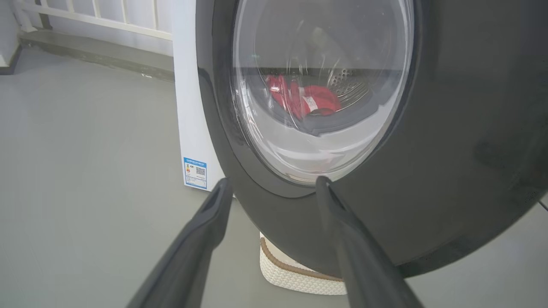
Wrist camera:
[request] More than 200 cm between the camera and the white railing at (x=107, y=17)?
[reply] no
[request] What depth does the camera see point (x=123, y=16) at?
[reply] about 99.9 cm
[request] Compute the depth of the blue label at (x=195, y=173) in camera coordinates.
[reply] about 60.7 cm
